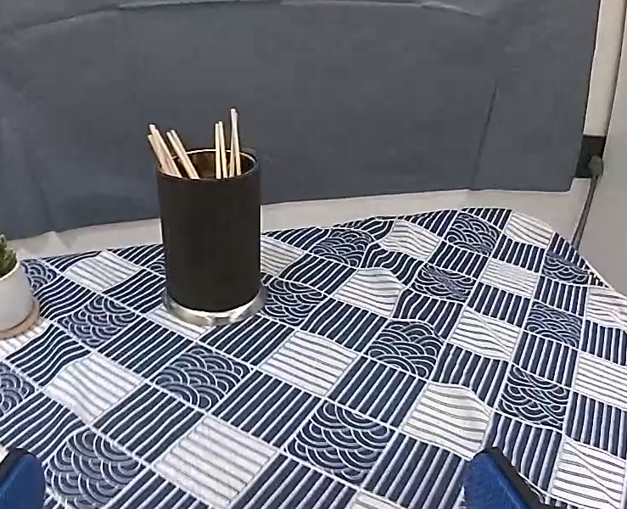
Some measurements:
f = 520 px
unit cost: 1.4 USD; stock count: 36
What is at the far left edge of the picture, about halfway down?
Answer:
A small potted plant
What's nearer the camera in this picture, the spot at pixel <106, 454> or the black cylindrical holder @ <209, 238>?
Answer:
the spot at pixel <106, 454>
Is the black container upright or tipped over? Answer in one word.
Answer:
Upright
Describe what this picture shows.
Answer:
A black cylindrical holder with light wooden sticks in it stands on a blue and white patterned tablecloth, with a small potted plant at the left edge and a grey cloth hanging behind.
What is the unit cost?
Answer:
1.4 USD
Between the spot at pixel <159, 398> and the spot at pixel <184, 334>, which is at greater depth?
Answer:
the spot at pixel <184, 334>
